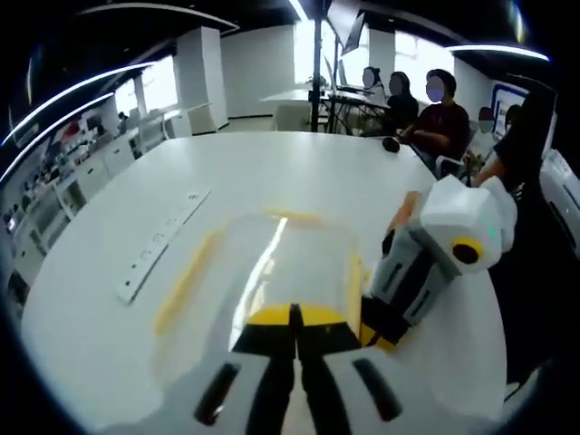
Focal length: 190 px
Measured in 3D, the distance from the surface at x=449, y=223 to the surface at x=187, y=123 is 3.321 meters.
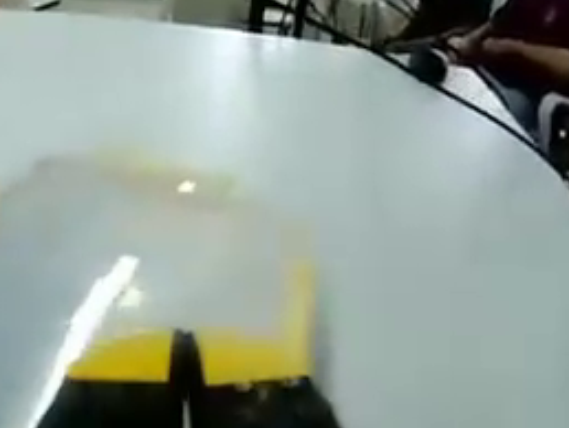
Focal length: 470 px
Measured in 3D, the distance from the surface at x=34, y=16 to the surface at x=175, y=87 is 0.444 meters.
